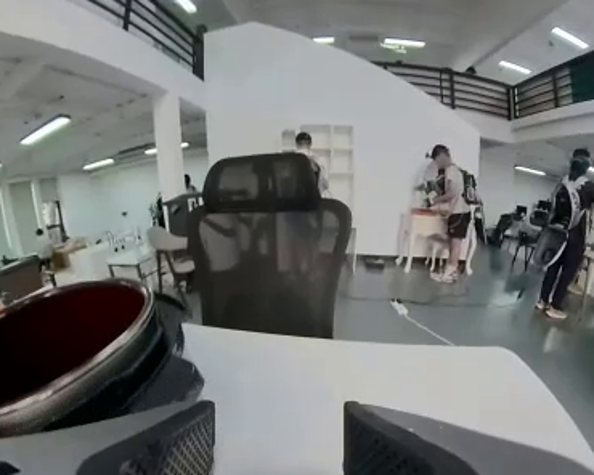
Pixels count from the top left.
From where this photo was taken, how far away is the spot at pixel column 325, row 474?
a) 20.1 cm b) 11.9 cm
a)
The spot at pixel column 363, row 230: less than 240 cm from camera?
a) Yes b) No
b)
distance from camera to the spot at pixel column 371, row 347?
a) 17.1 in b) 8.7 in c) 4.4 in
a)
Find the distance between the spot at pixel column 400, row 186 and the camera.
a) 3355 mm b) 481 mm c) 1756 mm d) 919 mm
a)
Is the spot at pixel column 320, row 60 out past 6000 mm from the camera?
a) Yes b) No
b)
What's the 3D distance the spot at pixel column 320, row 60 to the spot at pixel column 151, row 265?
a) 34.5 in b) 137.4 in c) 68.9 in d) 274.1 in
b)
